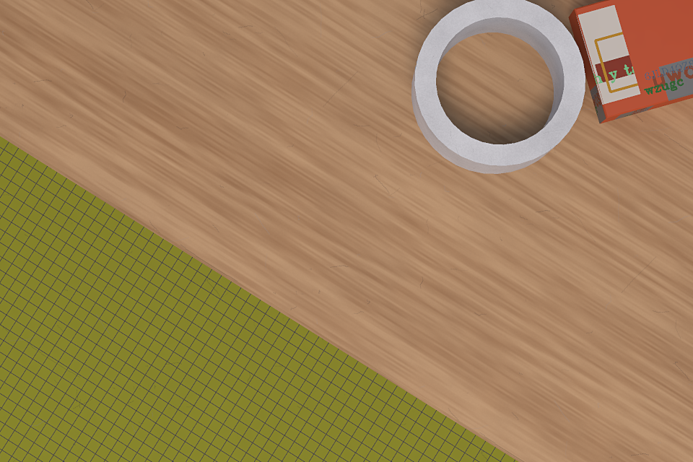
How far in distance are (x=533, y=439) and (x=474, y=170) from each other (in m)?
0.169

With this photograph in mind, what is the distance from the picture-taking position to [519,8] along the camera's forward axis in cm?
98.0

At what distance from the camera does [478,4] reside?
0.980 metres

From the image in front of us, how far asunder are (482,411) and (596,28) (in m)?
0.243

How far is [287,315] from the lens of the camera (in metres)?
1.017

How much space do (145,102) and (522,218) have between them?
245 millimetres

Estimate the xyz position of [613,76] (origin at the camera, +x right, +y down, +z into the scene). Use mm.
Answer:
(161, -93, 997)

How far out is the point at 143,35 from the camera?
1.027m

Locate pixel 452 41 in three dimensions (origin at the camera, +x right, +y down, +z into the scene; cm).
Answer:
(6.4, -11.4, 99.5)

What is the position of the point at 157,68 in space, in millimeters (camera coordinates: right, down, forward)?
(-118, -101, 1025)

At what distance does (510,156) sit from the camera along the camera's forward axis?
97.4 centimetres

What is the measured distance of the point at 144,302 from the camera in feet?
5.612

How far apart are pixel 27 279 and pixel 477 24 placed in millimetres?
846

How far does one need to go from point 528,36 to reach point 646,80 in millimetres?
76

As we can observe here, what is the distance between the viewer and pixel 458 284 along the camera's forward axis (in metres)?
1.017

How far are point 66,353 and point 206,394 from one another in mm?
152

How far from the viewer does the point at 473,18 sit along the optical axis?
97.9cm

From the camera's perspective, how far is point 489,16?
97.9 cm
